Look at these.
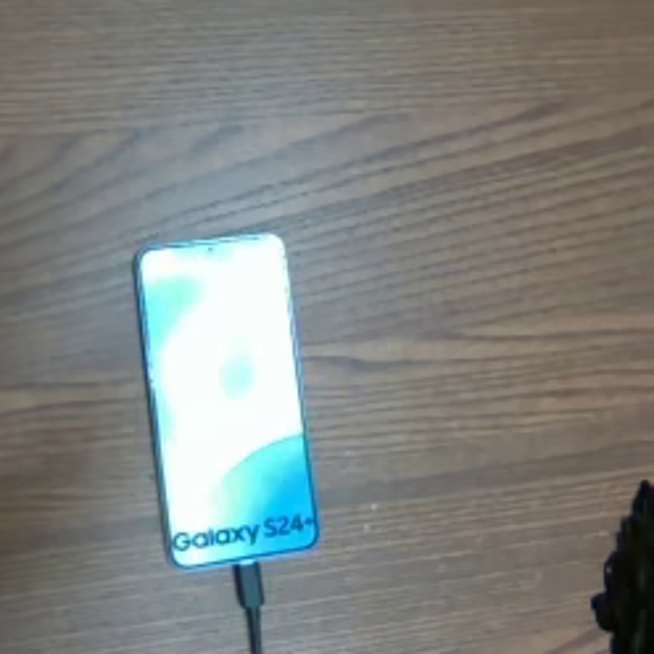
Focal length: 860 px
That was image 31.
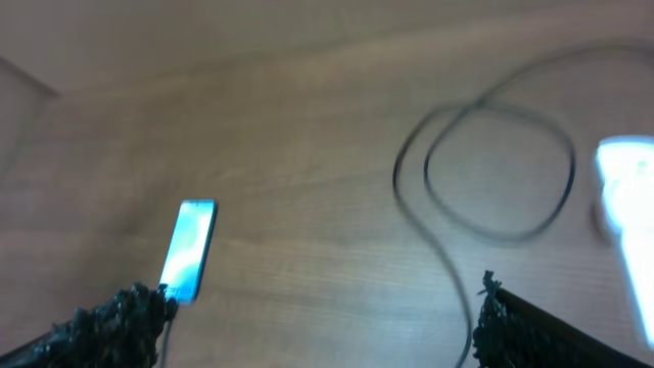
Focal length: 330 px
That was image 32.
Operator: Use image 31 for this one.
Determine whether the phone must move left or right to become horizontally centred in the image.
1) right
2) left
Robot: 1
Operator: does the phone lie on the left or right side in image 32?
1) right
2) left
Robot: 2
